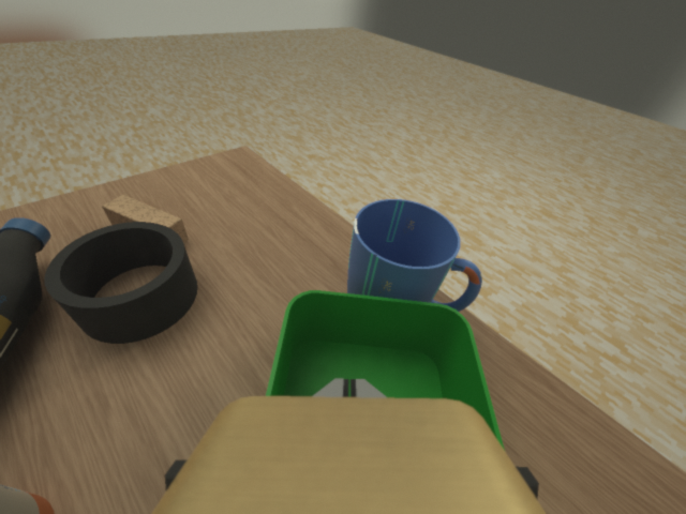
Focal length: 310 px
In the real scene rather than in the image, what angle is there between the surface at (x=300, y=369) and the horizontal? 0°
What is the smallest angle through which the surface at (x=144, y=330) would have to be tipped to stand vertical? 0°
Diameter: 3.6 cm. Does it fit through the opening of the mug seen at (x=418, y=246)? Yep
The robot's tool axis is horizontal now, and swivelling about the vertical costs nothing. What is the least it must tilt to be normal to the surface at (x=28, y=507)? 0°
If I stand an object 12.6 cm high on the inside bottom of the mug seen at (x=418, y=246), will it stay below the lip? Nope
